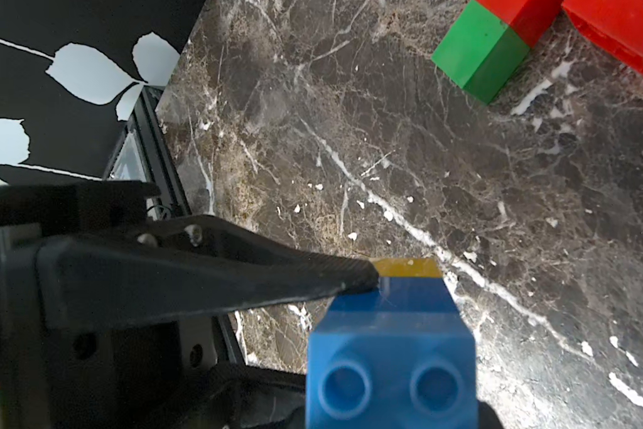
[request] From the camera's perspective, does the hand sit right or left of the light green brick @ column 482, row 48?
[reply] left
[request] Moving the gripper 4 inches ahead, are its fingertips carried past the red sloped brick @ column 613, row 19? Answer yes or no.
[reply] No
[request] Which way along the image's horizontal axis does the red sloped brick @ column 613, row 19 need to go to meet the light green brick @ column 482, row 48? Reply with left or right.
[reply] left
